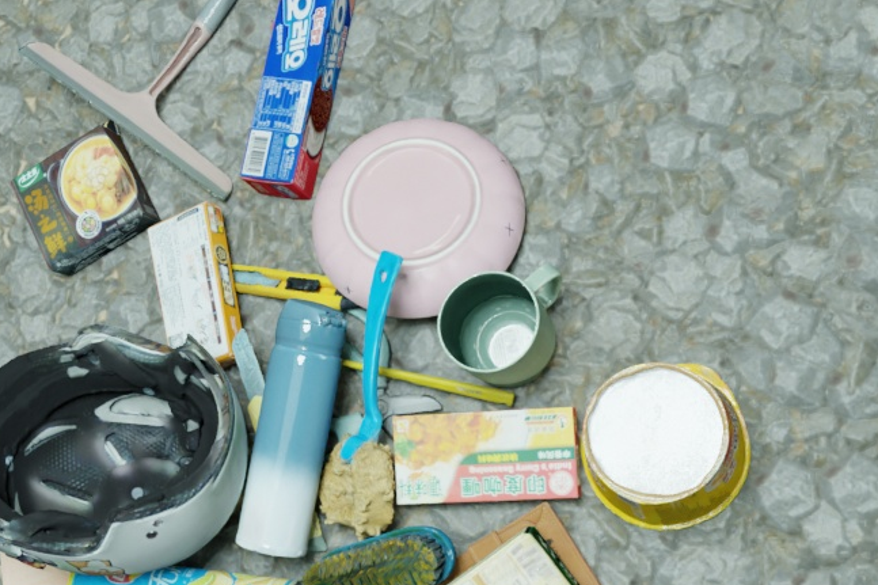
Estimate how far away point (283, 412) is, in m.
1.04
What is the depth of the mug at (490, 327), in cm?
103.8
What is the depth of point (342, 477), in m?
1.03
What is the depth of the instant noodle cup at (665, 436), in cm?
98.7
